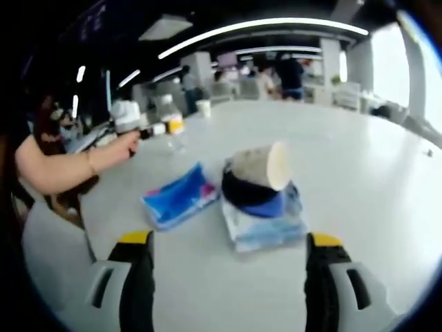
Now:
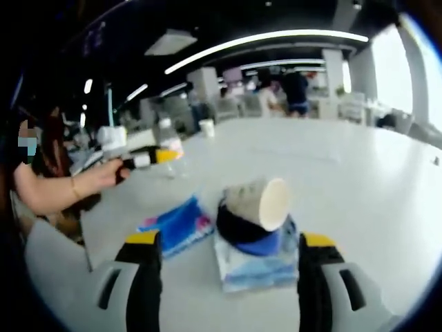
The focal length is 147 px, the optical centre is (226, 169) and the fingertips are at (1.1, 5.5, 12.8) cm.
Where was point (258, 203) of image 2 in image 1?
[265, 162]
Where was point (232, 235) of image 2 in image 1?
[238, 199]
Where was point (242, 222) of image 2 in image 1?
[247, 185]
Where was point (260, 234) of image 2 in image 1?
[265, 196]
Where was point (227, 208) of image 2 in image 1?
[232, 173]
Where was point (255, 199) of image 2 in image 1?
[261, 159]
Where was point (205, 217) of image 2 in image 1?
[209, 185]
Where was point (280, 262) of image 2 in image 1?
[286, 223]
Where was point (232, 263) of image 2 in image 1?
[240, 224]
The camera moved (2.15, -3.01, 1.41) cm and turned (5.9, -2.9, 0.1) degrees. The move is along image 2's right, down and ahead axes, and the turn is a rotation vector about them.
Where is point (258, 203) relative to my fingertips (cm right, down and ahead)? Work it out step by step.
Match in image 1: (265, 162)
Lens distortion: small
Without the rotation = (265, 162) rotated by (-5.9, 2.9, -0.1) degrees = (273, 177)
Shift in y = 177 − 203 = -26 px
Pixels from centre = 177 − 169 = 8 px
Depth = (focal length × move down − pixels from centre × move ahead) ÷ shift = (147 × (-3.01) − 8 × 1.41) ÷ (-26) = (-442.47 − 11.28) ÷ (-26) = -453.75 ÷ (-26) = 17.5 cm
Right of the camera ≈ 3.8 cm
Down from the camera ≈ 4.2 cm
Offset = (right, down, depth) − fingertips = (3.8, 4.2, 17.5) − (1.1, 5.5, 12.8) = (2.7, -1.3, 4.7) cm
If I closed now, would that point be between the fingertips? no
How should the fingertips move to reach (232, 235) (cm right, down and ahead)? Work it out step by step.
Match in image 1: (238, 199)
Lens distortion: too large to triangulate
Estimated depth ≈ 20.8 cm
Right of the camera ≈ 0.8 cm
Down from the camera ≈ 10.1 cm
Offset = (right, down, depth) − fingertips = (0.8, 10.1, 20.8) − (1.1, 5.5, 12.8) = (-0.3, 4.6, 8.0) cm
If I closed now, would that point be between the fingertips? no
